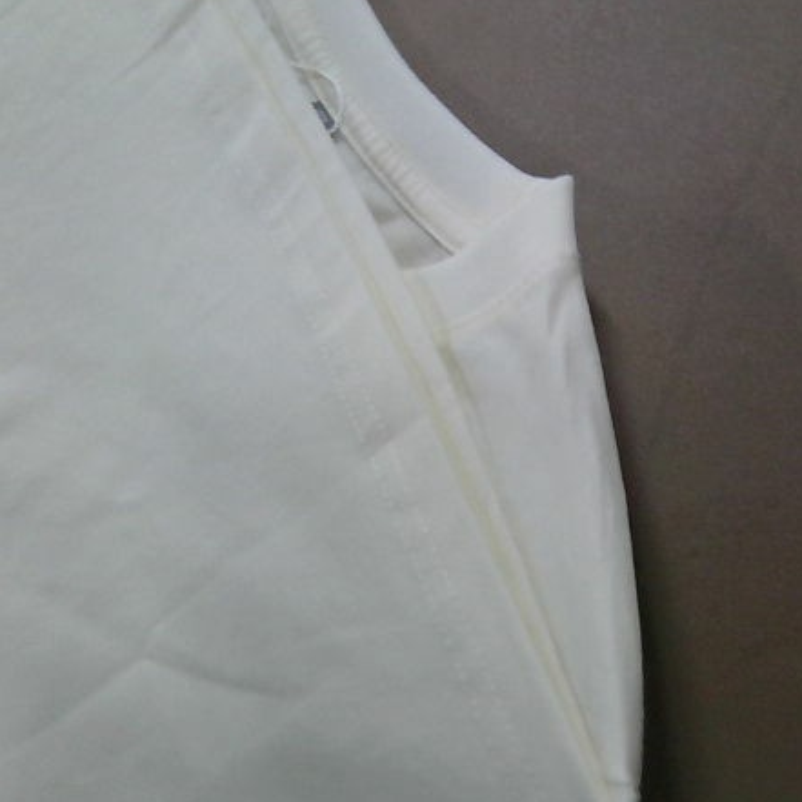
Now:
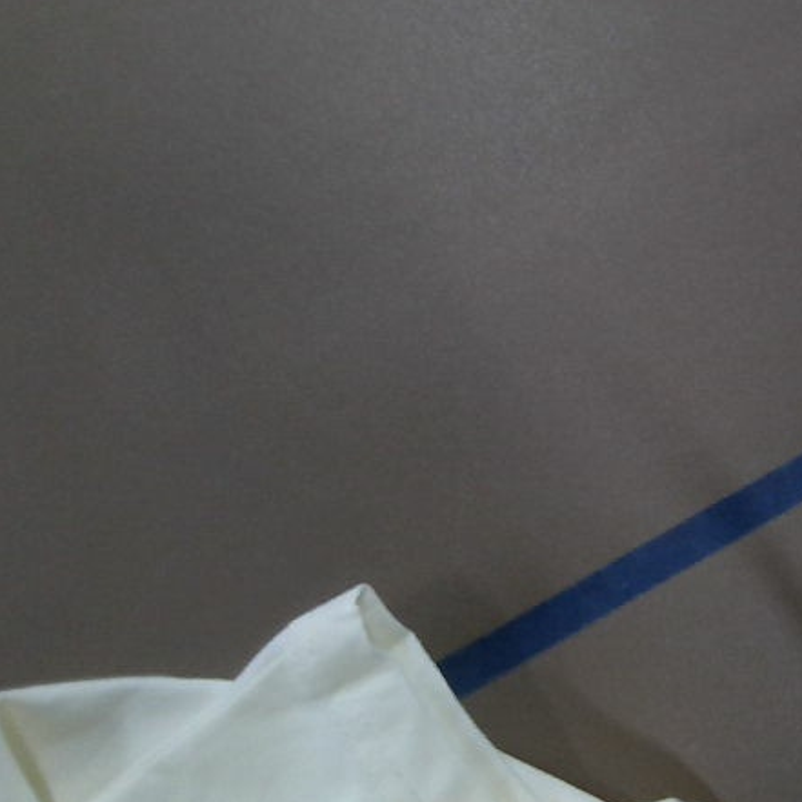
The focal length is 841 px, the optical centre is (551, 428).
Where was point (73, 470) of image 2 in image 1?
out of view
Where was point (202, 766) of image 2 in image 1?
out of view
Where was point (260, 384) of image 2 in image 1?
out of view
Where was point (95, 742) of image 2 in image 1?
out of view
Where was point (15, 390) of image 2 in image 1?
out of view
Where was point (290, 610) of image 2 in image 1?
out of view
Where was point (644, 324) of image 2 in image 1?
out of view
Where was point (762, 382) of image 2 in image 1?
out of view
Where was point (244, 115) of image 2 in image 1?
out of view
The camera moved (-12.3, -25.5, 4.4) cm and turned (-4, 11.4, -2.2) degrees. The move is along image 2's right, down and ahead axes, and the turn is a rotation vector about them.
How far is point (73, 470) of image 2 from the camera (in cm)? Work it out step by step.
Match in image 1: out of view, so can't triangulate
Estimated depth ~ 19.6 cm
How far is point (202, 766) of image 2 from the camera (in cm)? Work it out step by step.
Match in image 1: out of view, so can't triangulate
Estimated depth ~ 18.5 cm
